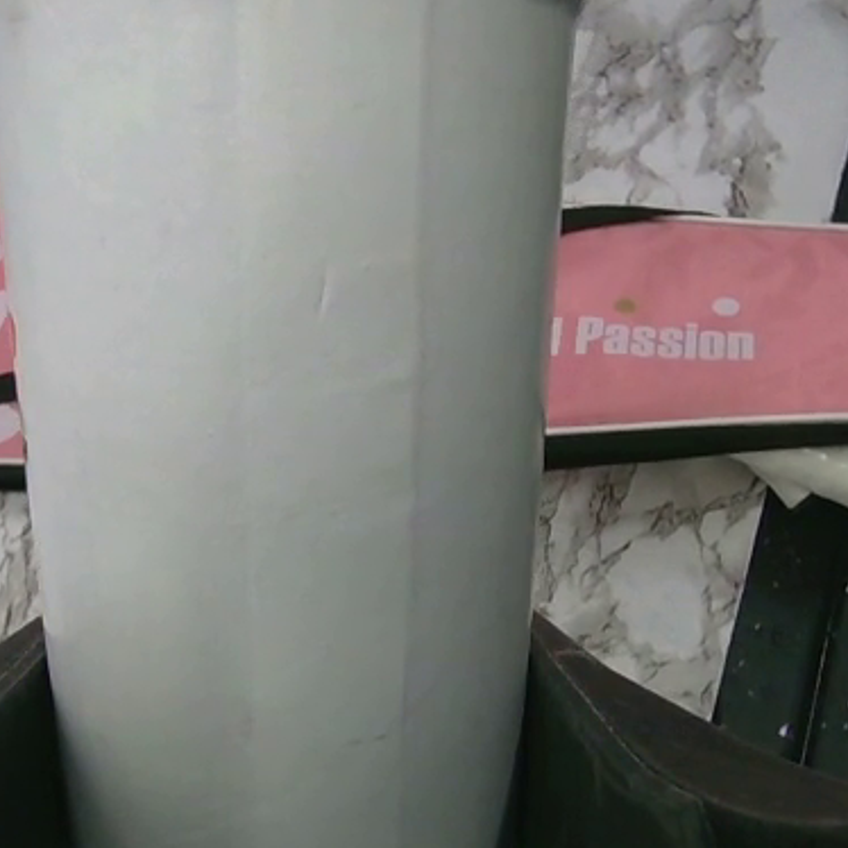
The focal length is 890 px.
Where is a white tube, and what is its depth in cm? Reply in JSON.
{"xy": [277, 168], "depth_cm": 7.4}
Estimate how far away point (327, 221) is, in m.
0.076
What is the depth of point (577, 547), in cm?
38.2
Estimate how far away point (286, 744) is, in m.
0.089
